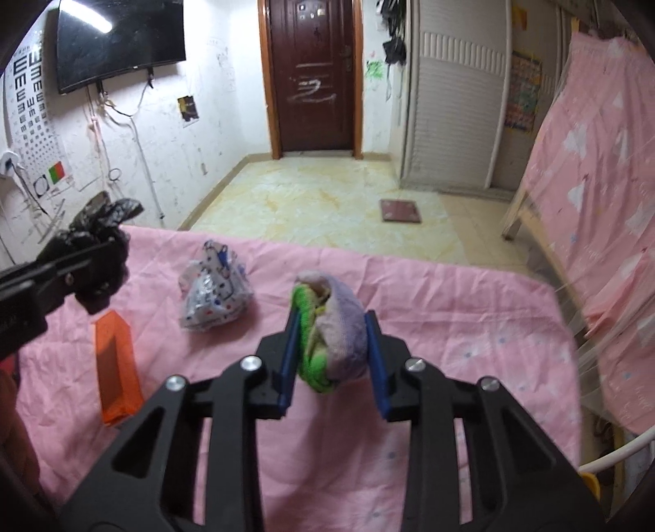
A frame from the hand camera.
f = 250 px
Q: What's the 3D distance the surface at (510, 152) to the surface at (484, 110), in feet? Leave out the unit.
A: 1.5
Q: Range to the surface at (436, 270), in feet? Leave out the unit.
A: 0.6
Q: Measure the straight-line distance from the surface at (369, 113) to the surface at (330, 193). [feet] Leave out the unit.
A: 3.1
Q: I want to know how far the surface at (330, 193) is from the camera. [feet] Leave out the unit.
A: 6.0
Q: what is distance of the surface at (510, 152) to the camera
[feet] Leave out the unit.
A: 5.0
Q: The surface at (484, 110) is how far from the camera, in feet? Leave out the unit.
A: 4.4
